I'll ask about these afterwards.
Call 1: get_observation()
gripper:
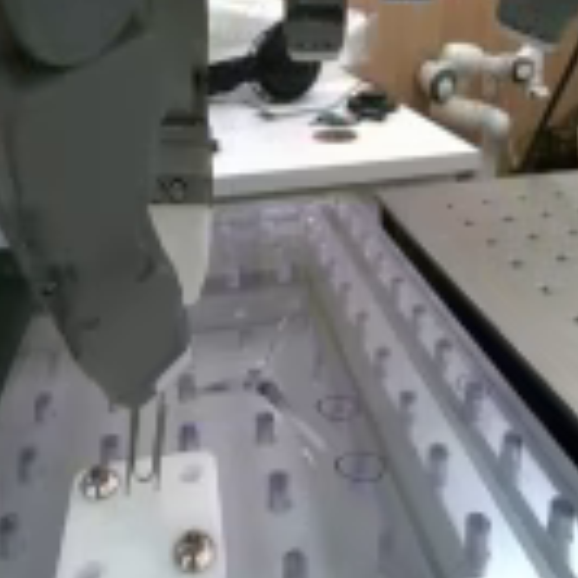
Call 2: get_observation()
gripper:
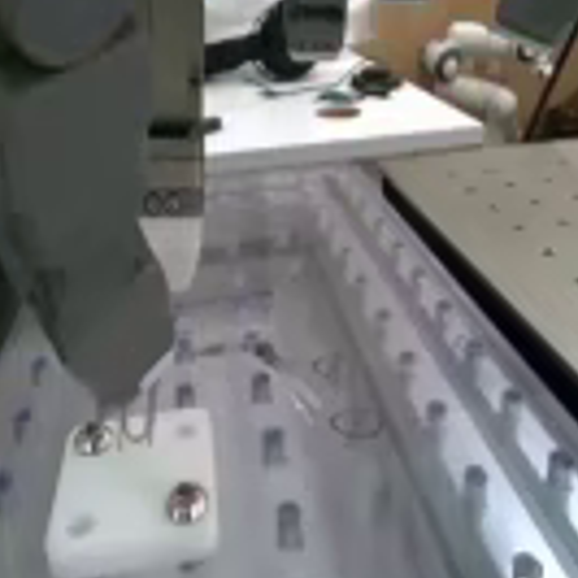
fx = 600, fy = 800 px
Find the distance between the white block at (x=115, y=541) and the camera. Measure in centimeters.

13.8 centimeters

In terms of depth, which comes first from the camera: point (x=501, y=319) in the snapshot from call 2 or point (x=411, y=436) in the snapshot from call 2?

Point (x=411, y=436) in the snapshot from call 2

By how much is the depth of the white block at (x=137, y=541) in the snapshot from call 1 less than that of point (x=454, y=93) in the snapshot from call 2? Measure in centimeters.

237.5 centimeters

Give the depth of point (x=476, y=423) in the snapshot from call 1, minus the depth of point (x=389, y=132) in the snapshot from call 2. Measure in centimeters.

-48.7 centimeters

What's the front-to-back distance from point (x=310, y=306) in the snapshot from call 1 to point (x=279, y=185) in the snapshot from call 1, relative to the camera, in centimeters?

40.0 centimeters

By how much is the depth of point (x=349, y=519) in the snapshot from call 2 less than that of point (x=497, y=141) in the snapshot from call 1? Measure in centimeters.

242.7 centimeters

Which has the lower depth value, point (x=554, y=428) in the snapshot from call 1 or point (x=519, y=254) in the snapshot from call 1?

Point (x=554, y=428) in the snapshot from call 1

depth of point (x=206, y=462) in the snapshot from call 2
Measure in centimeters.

15.5 centimeters

